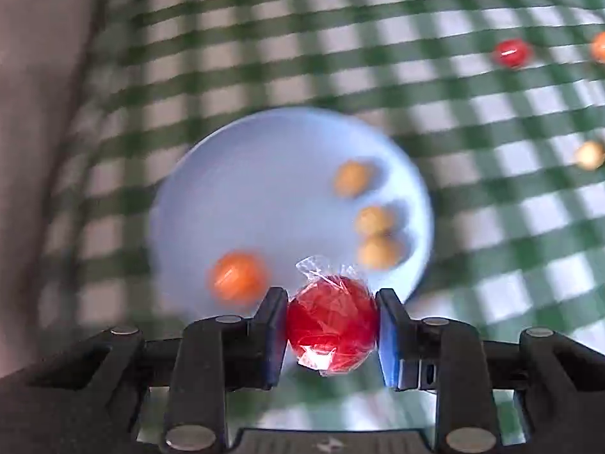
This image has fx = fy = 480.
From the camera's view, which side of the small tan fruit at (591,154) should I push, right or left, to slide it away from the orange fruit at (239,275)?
left
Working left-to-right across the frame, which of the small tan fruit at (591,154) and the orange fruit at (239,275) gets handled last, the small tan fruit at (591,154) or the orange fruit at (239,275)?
the small tan fruit
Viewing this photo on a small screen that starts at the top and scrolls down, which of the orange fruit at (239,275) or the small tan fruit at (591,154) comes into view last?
the orange fruit
